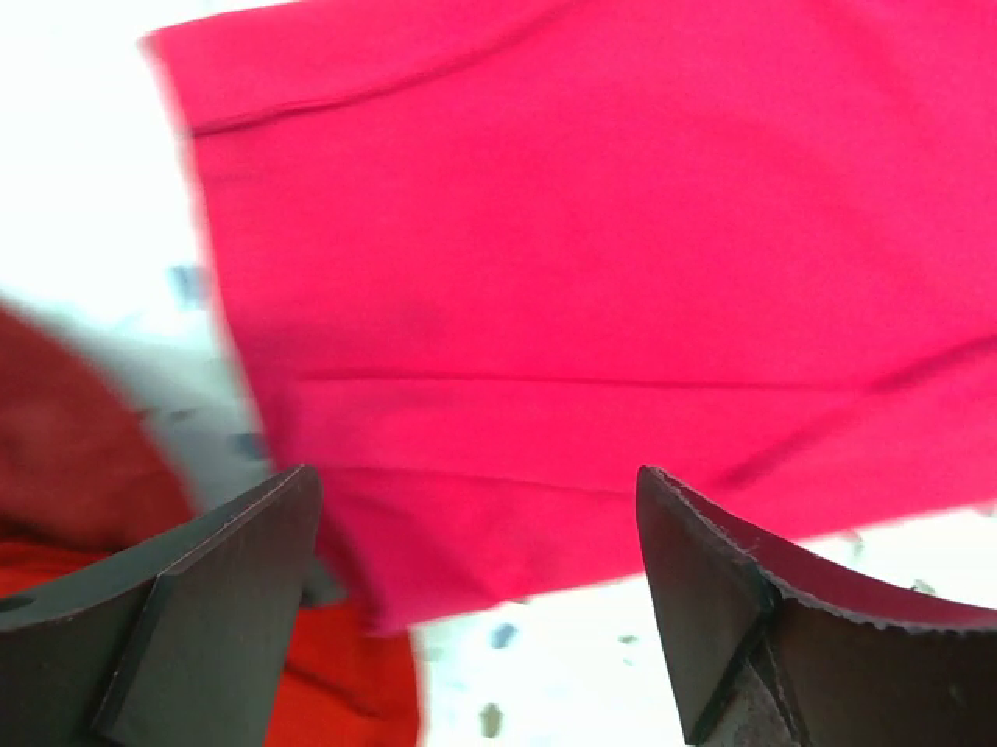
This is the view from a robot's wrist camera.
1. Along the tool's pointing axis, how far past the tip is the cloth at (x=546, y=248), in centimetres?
13.2cm.
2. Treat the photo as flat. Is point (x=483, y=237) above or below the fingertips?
Above.
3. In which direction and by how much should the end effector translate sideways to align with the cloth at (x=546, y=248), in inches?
Right: 1.0in.
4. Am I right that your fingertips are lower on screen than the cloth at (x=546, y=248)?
Yes.
